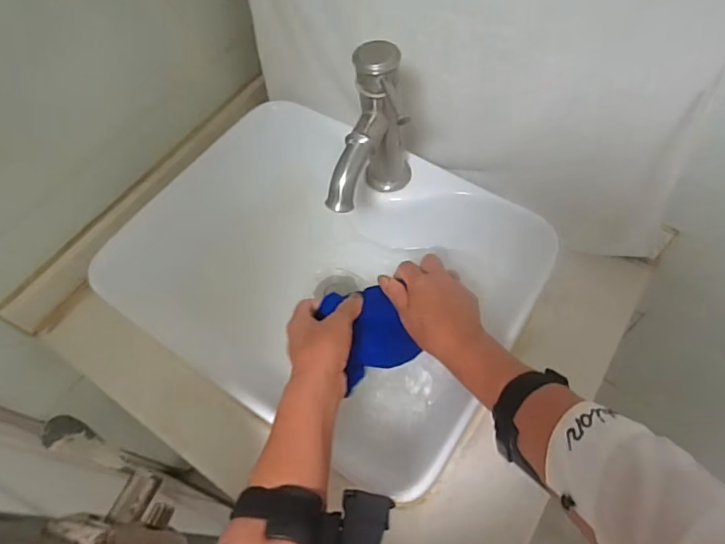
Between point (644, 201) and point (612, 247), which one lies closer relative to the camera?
point (644, 201)

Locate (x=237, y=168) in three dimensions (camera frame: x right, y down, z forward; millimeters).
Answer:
(-158, -132, 630)

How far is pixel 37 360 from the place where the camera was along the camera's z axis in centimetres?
71.6

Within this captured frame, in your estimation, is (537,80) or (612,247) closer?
(537,80)

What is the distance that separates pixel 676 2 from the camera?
42.7cm

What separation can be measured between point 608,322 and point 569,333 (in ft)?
0.188

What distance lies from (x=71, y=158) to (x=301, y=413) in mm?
526

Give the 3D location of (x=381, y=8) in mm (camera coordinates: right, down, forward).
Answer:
(25, -327, 600)

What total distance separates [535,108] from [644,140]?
0.417ft

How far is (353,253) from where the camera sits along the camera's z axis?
697 millimetres

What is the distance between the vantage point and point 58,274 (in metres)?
0.718

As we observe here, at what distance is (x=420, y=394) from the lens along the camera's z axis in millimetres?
585

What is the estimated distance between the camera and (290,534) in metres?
0.329

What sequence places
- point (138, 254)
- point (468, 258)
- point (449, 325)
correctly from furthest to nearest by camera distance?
point (468, 258), point (138, 254), point (449, 325)

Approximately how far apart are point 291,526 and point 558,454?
191 mm

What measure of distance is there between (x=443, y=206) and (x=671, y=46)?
304 mm

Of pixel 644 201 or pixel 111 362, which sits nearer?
pixel 644 201

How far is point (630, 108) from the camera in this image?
51.3 centimetres

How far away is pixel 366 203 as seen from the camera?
2.120 feet

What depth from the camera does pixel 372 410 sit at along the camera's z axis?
57.8 cm

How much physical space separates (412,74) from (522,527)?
1.874ft

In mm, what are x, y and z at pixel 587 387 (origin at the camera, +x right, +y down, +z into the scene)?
(291, 148, 620)

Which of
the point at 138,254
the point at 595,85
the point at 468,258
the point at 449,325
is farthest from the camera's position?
the point at 468,258
